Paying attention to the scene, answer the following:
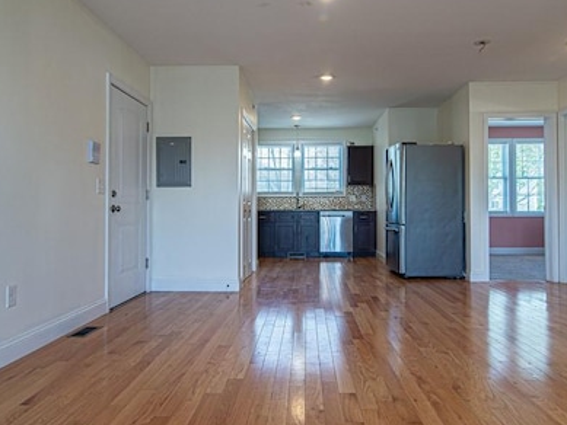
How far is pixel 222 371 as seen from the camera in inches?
98.5

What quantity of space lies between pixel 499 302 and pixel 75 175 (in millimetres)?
3752

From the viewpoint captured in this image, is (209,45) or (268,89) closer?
(209,45)

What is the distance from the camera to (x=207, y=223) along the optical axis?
4928 millimetres

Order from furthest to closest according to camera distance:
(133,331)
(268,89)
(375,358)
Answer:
(268,89) > (133,331) > (375,358)

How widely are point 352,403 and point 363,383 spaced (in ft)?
0.85

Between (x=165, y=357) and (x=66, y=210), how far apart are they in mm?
1248

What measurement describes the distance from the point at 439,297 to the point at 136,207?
3.06 meters

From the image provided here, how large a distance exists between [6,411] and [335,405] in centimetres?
138

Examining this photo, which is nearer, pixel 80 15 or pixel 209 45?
pixel 80 15

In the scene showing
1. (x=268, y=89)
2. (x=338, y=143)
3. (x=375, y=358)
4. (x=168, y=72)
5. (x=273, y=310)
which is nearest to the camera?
(x=375, y=358)

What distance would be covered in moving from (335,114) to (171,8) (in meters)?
4.39

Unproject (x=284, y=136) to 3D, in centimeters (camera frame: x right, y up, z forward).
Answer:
(4, 145, 894)

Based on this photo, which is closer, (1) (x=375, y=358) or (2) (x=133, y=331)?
(1) (x=375, y=358)

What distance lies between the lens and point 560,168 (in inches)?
208

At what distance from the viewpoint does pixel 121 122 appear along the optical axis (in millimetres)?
4256

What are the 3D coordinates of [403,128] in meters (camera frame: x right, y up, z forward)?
(1.81, 1.27, 7.06)

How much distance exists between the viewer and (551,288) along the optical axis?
5.00 meters

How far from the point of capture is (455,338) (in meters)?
3.10

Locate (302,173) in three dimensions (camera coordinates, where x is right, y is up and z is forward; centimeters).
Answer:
(37, 73, 895)

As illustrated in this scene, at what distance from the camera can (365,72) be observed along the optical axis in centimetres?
508

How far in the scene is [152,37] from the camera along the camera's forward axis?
408cm

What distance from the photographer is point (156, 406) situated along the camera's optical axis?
207 centimetres
